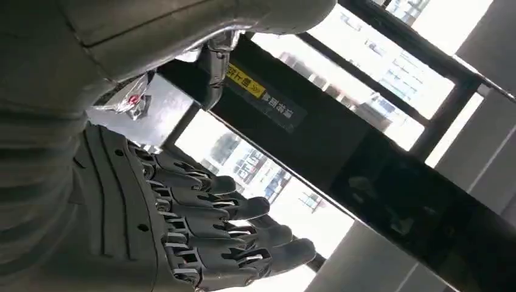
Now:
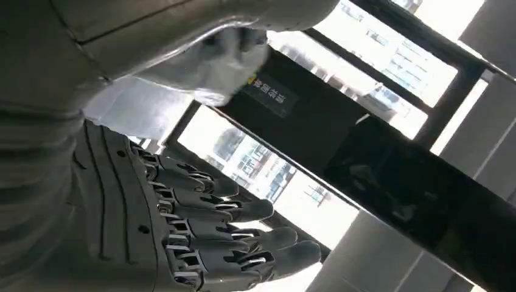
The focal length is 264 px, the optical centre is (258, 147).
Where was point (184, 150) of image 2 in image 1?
[180, 153]
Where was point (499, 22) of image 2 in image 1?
[493, 38]
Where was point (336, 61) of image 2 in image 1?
[335, 70]
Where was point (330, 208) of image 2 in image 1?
[324, 215]
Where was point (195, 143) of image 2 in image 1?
[192, 147]
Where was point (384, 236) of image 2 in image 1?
[378, 245]
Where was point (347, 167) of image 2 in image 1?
[347, 180]
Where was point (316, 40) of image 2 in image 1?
[315, 48]
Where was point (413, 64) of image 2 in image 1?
[410, 75]
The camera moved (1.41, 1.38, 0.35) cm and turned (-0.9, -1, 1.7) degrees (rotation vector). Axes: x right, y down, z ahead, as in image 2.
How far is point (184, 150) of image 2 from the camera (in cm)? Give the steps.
Same point in image 1: (180, 153)
Lens distortion: small
Corrected for the turn = (180, 153) rotated by (0.9, 1, -1.7) degrees = (185, 151)
Disparity in x = 185 − 184 = 1 px, too small to triangulate
Depth by eye ≈ 298.2 cm
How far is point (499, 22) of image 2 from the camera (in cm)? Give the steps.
Same point in image 1: (493, 38)
Lens distortion: small
Corrected for the turn = (493, 38) rotated by (0.9, 1, -1.7) degrees = (500, 24)
Disparity in y = 24 − 22 = 2 px, too small to triangulate
Depth by eye ≈ 222.5 cm
